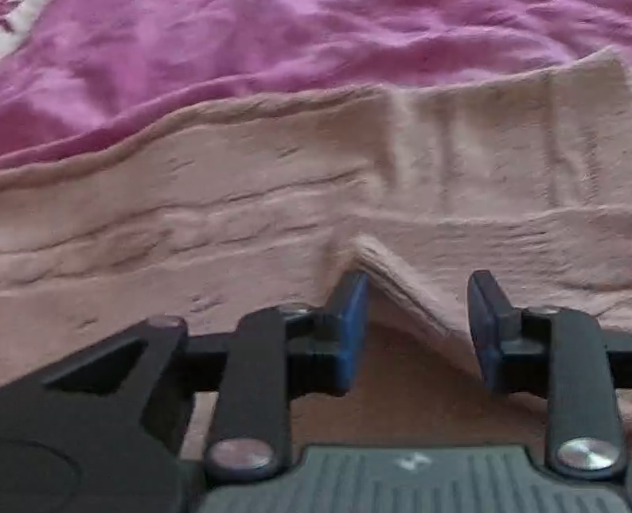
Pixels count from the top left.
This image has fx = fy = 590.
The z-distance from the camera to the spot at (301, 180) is 235 mm.
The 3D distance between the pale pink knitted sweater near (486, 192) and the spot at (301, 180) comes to 74 mm.
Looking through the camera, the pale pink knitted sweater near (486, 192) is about 225 mm away.
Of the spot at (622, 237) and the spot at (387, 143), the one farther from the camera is the spot at (387, 143).
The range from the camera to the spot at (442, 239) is 212 mm.
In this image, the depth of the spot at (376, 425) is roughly 169 mm.
